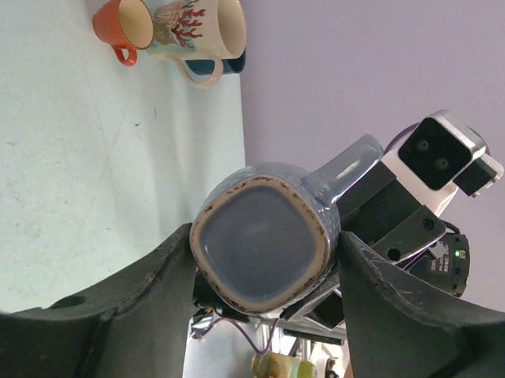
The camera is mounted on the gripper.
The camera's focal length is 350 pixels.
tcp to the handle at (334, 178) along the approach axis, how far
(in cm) 1.2cm
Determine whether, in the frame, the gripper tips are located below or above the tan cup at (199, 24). below
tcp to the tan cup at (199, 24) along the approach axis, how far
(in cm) 40.0cm
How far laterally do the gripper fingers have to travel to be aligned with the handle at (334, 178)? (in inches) right 1.0in
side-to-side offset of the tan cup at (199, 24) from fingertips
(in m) left 0.102m
